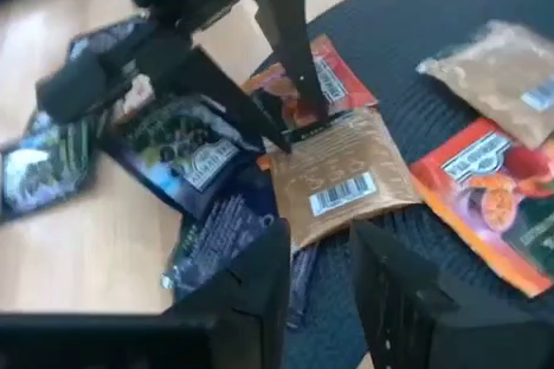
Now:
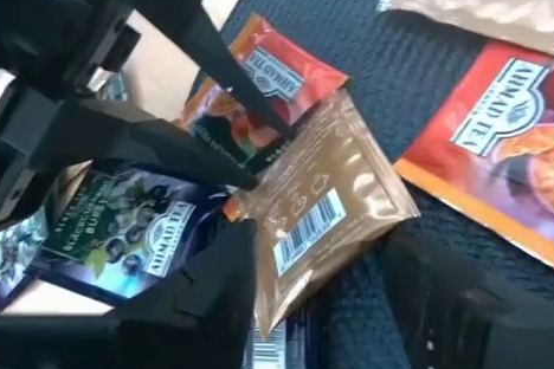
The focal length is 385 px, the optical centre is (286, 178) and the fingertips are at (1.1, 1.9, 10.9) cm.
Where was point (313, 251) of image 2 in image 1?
[348, 206]
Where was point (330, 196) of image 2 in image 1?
[365, 176]
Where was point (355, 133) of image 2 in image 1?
[386, 142]
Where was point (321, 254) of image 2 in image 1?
[353, 210]
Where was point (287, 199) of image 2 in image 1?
[323, 168]
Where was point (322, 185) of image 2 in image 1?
[358, 167]
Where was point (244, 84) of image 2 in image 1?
[312, 79]
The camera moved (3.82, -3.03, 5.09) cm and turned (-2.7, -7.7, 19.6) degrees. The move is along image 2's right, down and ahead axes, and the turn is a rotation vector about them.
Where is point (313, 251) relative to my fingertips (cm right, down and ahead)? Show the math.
Same point in image 1: (348, 206)
Lens distortion: small
With the camera's turn undone = (348, 206) rotated by (2.7, 7.7, -19.6) degrees = (404, 157)
Shift in y = 157 - 251 = -94 px
Pixels from centre = 157 - 178 = -21 px
Depth = (focal length * move down - pixels from centre * move ahead) / shift = (385 * (-3.03) - (-21) * 5.09) / (-94) = (-1166.55 - (-106.89)) / (-94) = -1059.66 / (-94) = 11.3 cm
Right of the camera = (x - centre x) * depth / focal length = (313 - 286) * 11.3 / 385 = 0.8 cm
Down from the camera = (y - centre y) * depth / focal length = (251 - 178) * 11.3 / 385 = 2.1 cm
Offset = (right, down, depth) - fingertips = (0.8, 2.1, 11.3) - (1.1, 1.9, 10.9) = (-0.3, 0.2, 0.4) cm
If I closed now, would that point be between the fingertips? yes
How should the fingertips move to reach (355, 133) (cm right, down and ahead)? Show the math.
Same point in image 1: (386, 142)
Lens distortion: small
With the camera's turn undone = (386, 142) rotated by (2.7, 7.7, -19.6) degrees = (421, 80)
Shift in x = 421 - 355 = 66 px
Pixels from centre = 421 - 286 = 135 px
Depth = (focal length * move right - pixels from centre * move ahead) / shift = (385 * 3.82 - 135 * 5.09) / 66 = (1470.7 - 687.15) / 66 = 783.55 / 66 = 11.9 cm
Right of the camera = (x - centre x) * depth / focal length = (355 - 286) * 11.9 / 385 = 2.1 cm
Down from the camera = (y - centre y) * depth / focal length = (133 - 178) * 11.9 / 385 = -1.4 cm
Offset = (right, down, depth) - fingertips = (2.1, -1.4, 11.9) - (1.1, 1.9, 10.9) = (1.0, -3.3, 1.0) cm
If I closed now, would that point be between the fingertips? no
